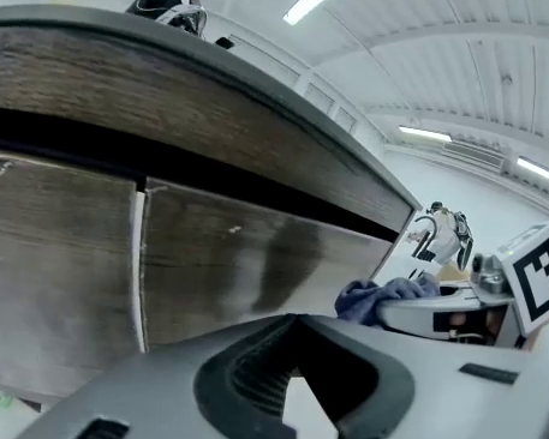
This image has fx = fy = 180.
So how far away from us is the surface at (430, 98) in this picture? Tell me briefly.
Roughly 214 centimetres from the viewpoint.
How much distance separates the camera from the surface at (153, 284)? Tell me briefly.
Around 15 centimetres.
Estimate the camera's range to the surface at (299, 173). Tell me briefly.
Roughly 15 centimetres from the viewpoint.
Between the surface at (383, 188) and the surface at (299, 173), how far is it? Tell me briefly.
Roughly 13 centimetres in a straight line.
